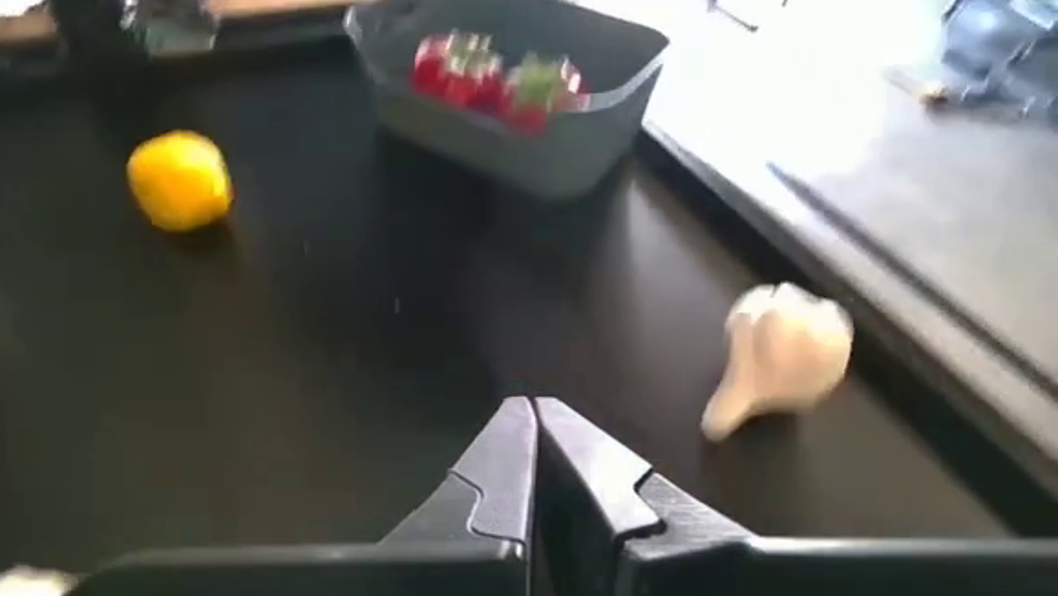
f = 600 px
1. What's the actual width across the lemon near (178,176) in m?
0.056 m
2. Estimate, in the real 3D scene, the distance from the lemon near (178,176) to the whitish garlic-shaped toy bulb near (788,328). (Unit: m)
0.335 m
